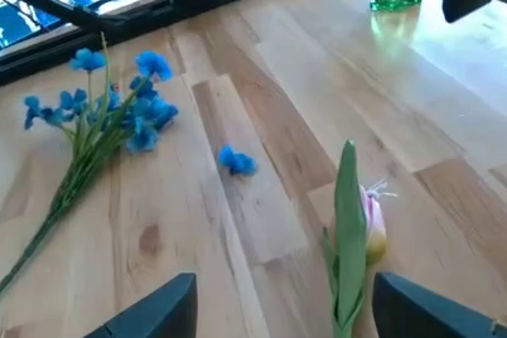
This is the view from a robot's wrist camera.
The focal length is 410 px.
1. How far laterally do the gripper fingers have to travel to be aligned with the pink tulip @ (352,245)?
About 0.043 m to the right.
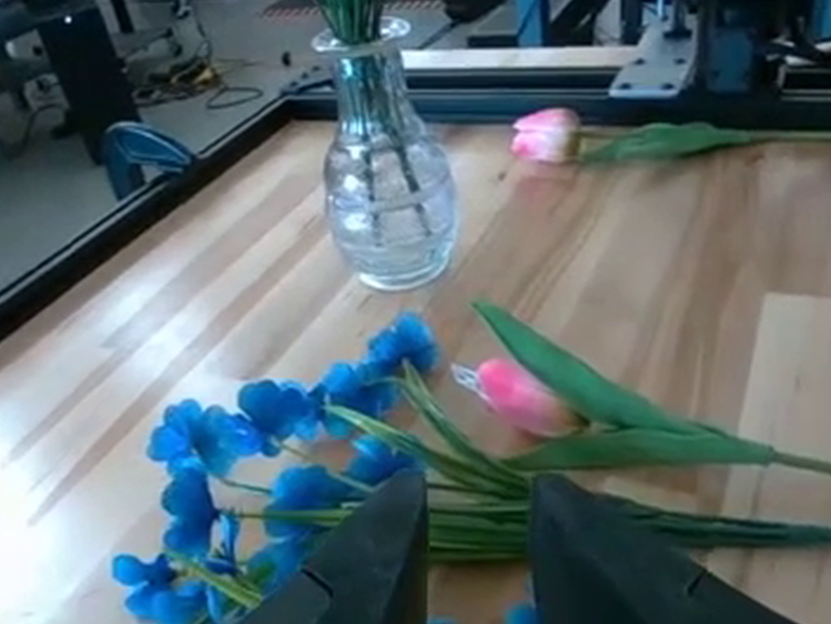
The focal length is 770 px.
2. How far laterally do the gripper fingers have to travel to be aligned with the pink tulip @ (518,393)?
About 0.030 m to the right.
